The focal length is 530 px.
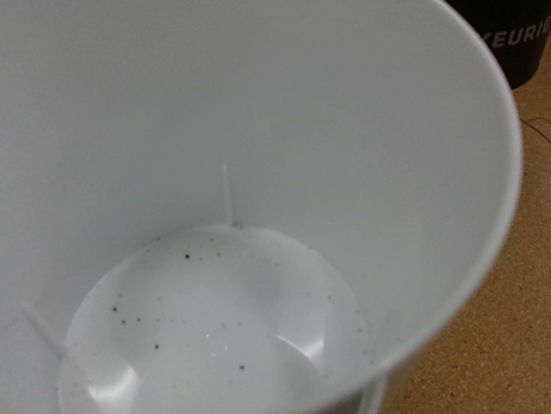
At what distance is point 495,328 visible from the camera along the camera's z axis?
430mm

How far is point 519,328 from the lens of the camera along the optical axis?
1.409 feet

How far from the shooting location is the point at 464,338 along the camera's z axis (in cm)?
42.5

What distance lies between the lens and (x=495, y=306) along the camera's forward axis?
445 mm

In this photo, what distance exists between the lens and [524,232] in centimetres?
50.3

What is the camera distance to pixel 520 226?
508mm

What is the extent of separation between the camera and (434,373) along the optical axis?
1.325ft

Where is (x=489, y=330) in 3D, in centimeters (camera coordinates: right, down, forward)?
(16.6, 10.0, 42.9)

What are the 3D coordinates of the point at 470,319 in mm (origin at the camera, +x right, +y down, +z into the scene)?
(154, 93, 436)

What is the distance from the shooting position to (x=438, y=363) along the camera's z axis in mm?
410

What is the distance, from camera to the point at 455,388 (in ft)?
1.29
